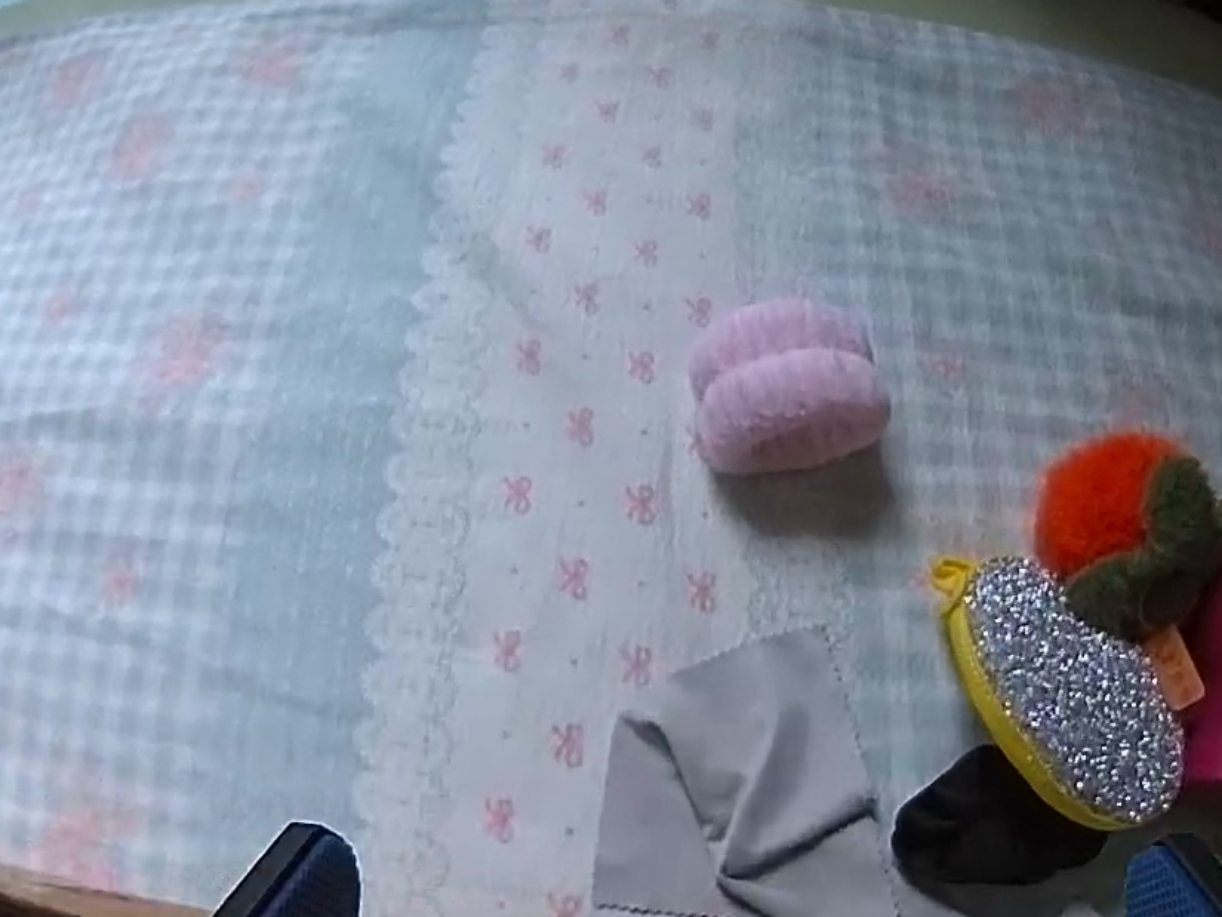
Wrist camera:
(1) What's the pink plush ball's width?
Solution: 0.065 m
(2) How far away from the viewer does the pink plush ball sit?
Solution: 0.313 m
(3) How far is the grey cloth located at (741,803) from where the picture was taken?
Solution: 0.310 m
